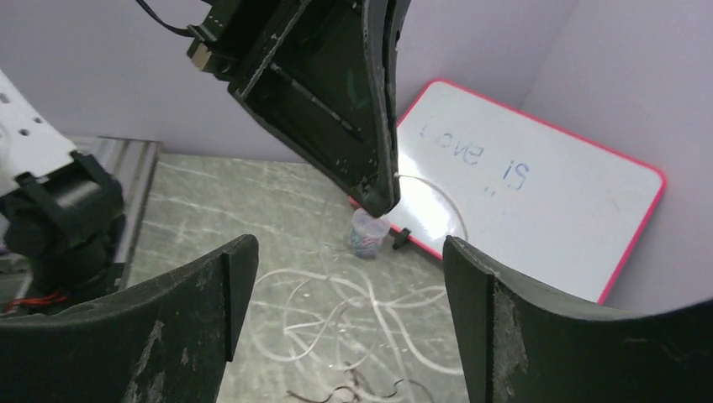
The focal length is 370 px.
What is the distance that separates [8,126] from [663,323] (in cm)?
42.3

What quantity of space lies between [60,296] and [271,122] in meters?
0.377

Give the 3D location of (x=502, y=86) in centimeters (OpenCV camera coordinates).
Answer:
(29.4, -24.1, 76.8)

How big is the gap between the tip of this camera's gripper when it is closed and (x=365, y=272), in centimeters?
40.4

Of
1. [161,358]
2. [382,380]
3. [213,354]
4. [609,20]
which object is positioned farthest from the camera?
[609,20]

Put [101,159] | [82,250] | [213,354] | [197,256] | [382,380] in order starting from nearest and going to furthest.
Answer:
[213,354]
[82,250]
[382,380]
[197,256]
[101,159]

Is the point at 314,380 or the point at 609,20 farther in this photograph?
the point at 609,20

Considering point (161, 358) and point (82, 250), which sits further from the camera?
point (82, 250)

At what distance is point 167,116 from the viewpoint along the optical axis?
615 millimetres

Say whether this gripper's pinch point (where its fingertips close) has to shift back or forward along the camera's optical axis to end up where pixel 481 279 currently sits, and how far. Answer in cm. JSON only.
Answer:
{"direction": "back", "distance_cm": 4.7}

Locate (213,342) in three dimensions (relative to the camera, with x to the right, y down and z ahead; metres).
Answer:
(-0.044, 0.042, 0.107)

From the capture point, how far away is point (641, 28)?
58.1cm

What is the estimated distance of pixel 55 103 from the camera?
56.2cm

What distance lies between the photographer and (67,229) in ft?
1.052

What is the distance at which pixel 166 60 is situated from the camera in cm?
55.8

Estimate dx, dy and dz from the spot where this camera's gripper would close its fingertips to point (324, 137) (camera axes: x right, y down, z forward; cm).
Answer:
(-1.1, -4.7, 1.4)

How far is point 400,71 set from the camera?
683 millimetres

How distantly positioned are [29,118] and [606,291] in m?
0.687

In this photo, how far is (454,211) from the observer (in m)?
0.595

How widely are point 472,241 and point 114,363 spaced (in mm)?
551

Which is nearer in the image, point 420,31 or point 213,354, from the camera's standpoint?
point 213,354

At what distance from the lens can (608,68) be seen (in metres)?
0.630

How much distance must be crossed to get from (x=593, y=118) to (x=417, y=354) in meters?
0.524

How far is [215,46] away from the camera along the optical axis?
5.62 inches

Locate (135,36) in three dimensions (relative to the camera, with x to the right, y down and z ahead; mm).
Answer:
(-332, -239, 527)

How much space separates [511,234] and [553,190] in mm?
100

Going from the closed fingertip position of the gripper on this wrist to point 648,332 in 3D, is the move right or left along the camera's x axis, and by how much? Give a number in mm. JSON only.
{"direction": "right", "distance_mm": 40}
